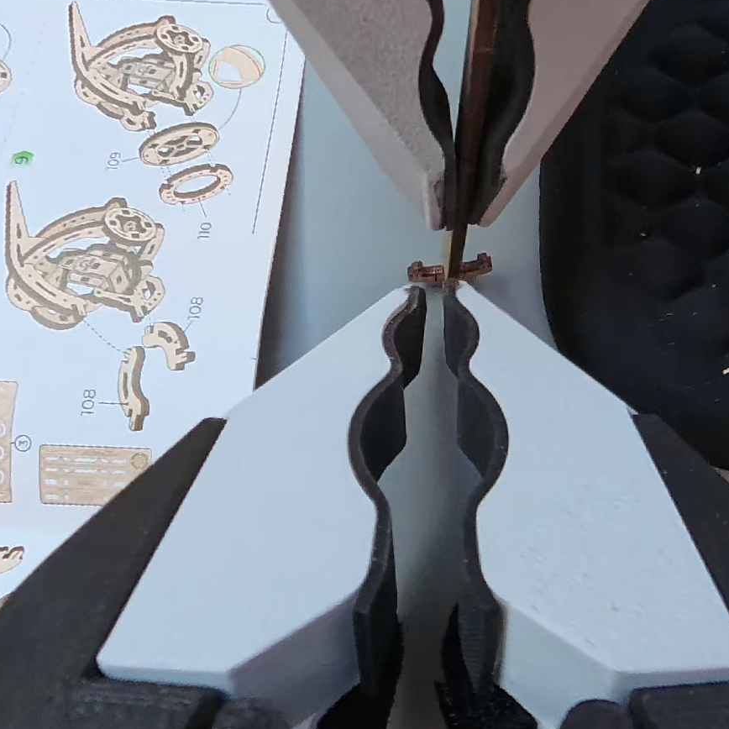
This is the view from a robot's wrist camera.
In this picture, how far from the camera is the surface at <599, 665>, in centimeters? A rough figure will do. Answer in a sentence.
It's about 6 cm away.
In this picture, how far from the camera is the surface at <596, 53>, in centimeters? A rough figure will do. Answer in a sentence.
It's about 9 cm away.
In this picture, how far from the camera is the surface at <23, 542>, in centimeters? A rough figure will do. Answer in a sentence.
It's about 15 cm away.
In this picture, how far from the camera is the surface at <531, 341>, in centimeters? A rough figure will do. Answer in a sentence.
It's about 11 cm away.
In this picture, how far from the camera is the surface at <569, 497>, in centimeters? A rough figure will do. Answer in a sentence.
It's about 8 cm away.
